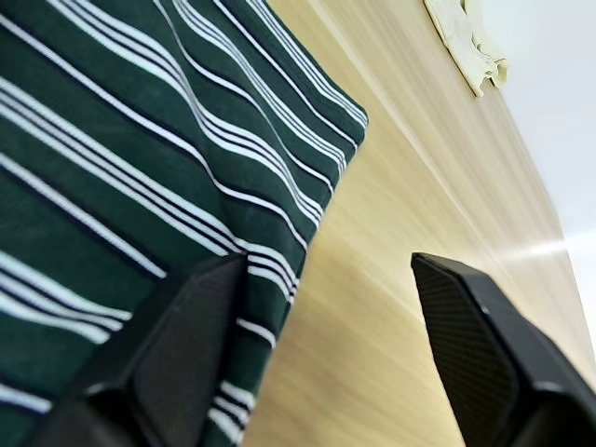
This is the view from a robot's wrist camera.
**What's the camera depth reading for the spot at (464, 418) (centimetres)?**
6.8

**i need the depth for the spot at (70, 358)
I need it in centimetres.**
6.5

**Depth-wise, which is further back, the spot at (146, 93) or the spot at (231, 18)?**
spot at (231, 18)

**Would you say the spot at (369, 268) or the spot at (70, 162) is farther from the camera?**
spot at (369, 268)

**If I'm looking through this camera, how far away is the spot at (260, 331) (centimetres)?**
9.0

